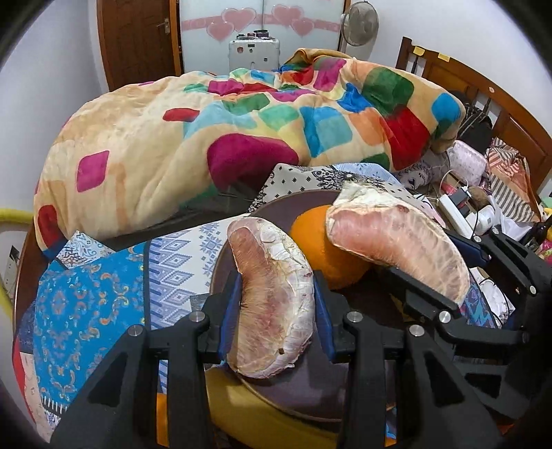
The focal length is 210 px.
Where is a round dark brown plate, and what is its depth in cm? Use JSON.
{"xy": [309, 390], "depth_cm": 10.1}
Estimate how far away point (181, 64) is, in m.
1.26
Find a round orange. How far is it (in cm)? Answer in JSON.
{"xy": [342, 268], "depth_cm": 12.6}
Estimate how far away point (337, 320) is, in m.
0.08
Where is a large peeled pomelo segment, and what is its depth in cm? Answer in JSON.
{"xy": [273, 334], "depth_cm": 9.9}
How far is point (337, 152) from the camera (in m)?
0.40
